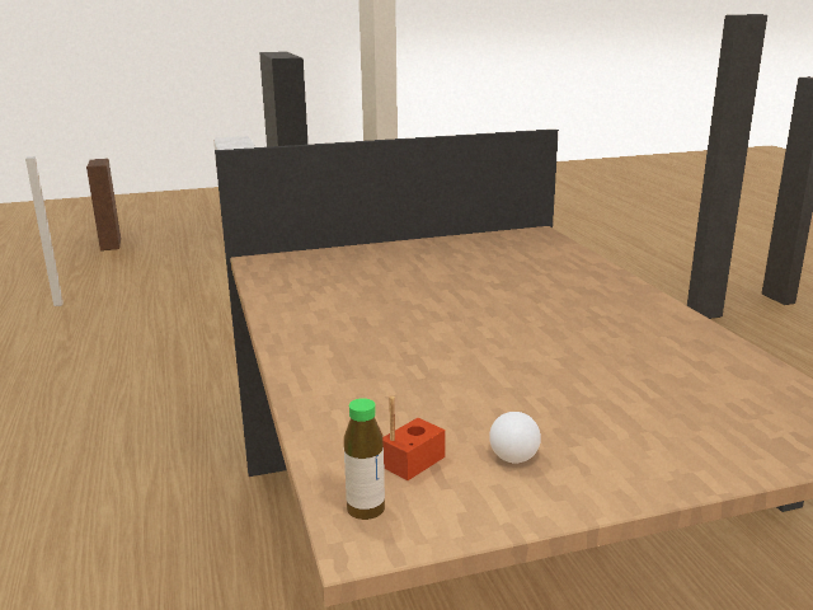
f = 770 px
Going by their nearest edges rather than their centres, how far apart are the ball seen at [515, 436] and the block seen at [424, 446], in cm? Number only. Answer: 5.8
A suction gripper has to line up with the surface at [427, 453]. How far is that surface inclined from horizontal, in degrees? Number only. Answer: 90
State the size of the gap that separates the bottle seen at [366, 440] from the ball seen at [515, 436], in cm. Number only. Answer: 16.1
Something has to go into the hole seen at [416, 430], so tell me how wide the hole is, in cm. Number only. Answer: 2.4
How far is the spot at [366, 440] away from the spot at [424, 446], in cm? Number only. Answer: 13.9
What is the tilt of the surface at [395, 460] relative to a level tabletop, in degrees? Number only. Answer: 90
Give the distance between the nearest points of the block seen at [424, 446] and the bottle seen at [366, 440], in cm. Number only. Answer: 5.1
